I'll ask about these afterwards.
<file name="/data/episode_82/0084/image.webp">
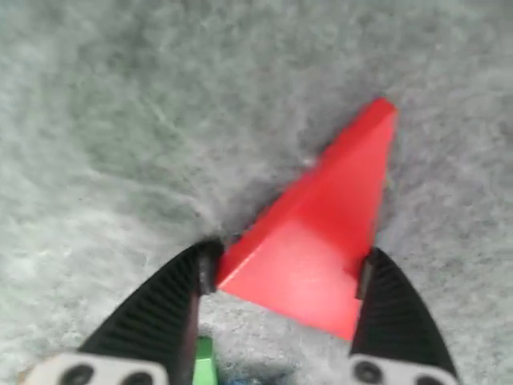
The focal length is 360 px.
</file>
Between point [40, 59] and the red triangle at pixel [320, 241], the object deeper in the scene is the red triangle at pixel [320, 241].
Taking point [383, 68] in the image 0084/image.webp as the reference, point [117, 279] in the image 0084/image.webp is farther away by 3.4 centimetres.
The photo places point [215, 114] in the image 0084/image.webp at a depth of 8.6 centimetres.
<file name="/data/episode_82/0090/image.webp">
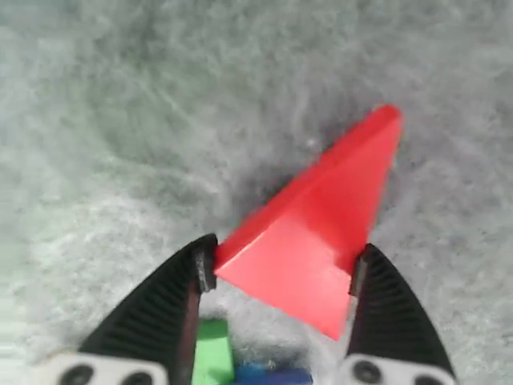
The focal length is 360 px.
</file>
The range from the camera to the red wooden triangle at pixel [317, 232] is 10.7 centimetres.
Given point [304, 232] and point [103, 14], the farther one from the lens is point [304, 232].
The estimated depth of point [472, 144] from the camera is 11.1 centimetres.
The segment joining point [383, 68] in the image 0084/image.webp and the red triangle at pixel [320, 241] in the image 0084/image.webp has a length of 4.9 centimetres.
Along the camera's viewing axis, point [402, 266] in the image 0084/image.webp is 12.4 centimetres out.
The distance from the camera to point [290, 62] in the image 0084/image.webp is 8.0 centimetres.
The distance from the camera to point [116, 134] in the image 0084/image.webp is 8.7 centimetres.
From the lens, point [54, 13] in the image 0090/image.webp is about 8.1 centimetres away.
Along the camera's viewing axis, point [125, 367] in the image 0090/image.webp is 7.3 centimetres out.
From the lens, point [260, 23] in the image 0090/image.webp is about 8.6 centimetres away.
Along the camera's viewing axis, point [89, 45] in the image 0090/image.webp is 8.6 centimetres out.
